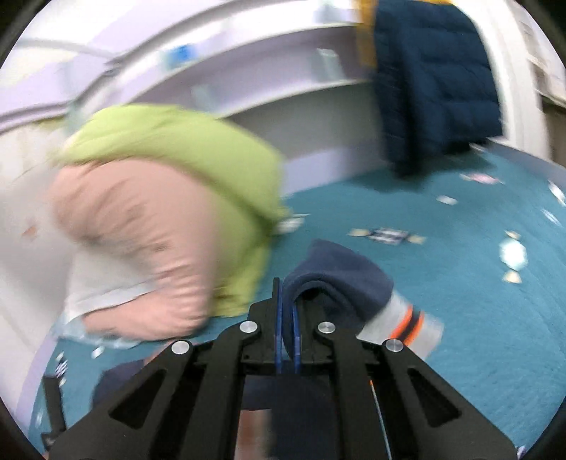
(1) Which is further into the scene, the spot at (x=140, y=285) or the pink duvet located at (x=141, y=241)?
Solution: The spot at (x=140, y=285).
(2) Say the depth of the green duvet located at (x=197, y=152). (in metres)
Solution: Approx. 0.41 m.
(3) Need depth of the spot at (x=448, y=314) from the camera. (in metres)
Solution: Approx. 0.26 m.
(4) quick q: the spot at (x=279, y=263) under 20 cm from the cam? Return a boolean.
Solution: False
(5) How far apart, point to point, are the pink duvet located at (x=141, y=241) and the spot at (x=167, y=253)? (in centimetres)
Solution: Approx. 5 cm.
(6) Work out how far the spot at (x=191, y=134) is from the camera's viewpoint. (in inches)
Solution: Approx. 17 in.
